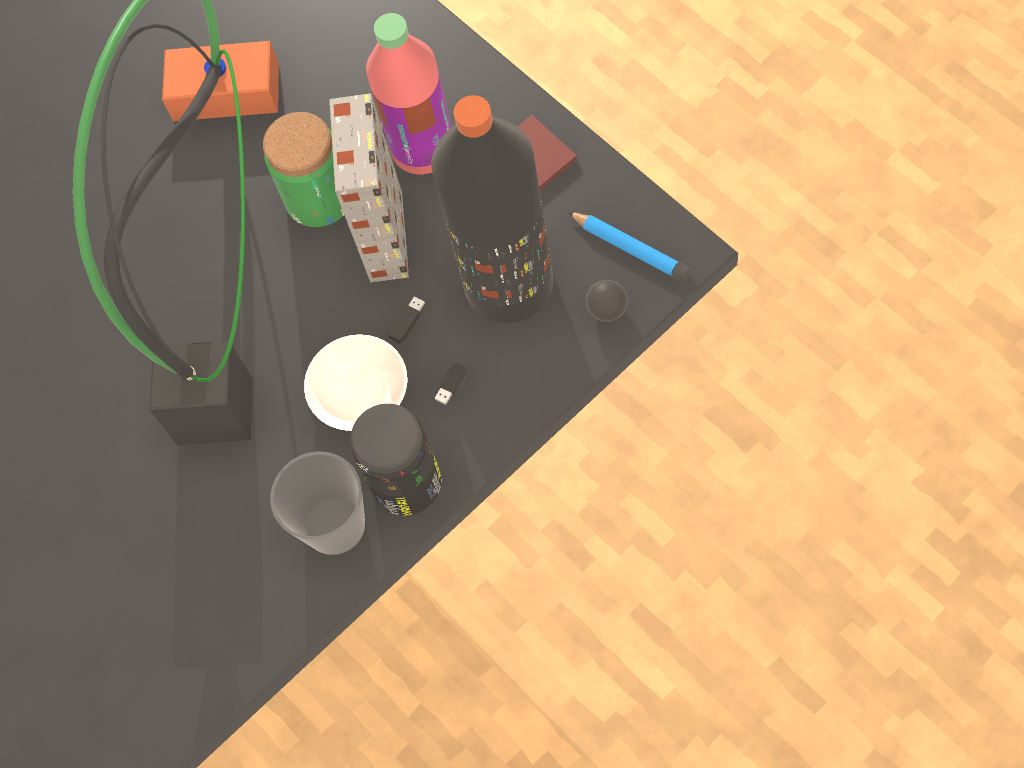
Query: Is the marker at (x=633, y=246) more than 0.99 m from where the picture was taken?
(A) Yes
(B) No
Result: A
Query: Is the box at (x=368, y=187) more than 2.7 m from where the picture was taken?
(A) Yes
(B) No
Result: B
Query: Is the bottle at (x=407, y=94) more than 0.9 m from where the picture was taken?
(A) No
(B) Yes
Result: B
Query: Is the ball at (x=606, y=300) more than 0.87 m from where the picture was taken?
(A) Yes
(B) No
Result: A
